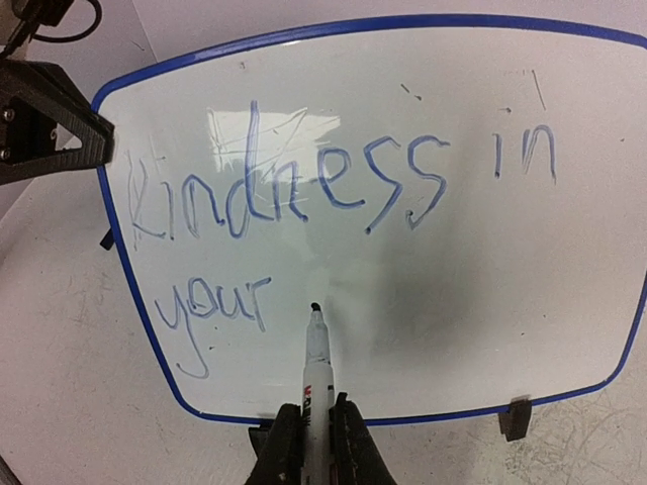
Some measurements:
Question: Which of the spot at pixel 333,39 and the spot at pixel 306,408 is at the greater distance from the camera?
Answer: spot at pixel 333,39

Question: Which of the spot at pixel 292,171 and the spot at pixel 236,388 is at the greater distance from the camera?
Answer: spot at pixel 236,388

Question: Which of the spot at pixel 385,453 and the spot at pixel 341,228 is at the greater distance from the camera?
Answer: spot at pixel 385,453

Question: Checking: how far is the spot at pixel 341,228 from the spot at pixel 385,453, in m?
Answer: 0.155

Question: Depth reading at the spot at pixel 617,290, in m?
Answer: 0.144

Question: How far from the spot at pixel 333,39 is the spot at pixel 617,290, in m?
Answer: 0.196

Question: If you measured straight from the spot at pixel 306,408 to the spot at pixel 236,388 with a ruler, what would you get, in m?
Answer: 0.116

